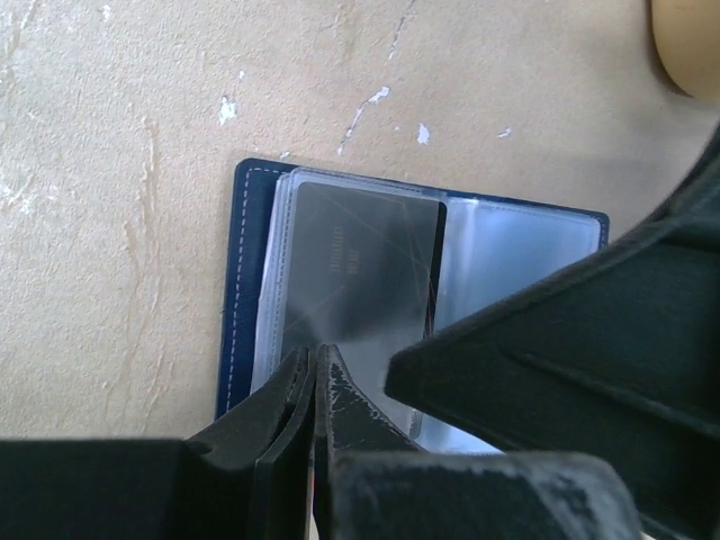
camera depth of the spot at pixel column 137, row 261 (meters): 0.146
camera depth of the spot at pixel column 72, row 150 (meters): 0.137
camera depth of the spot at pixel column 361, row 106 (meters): 0.170
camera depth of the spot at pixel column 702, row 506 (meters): 0.095
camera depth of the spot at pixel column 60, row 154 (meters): 0.136
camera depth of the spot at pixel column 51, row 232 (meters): 0.136
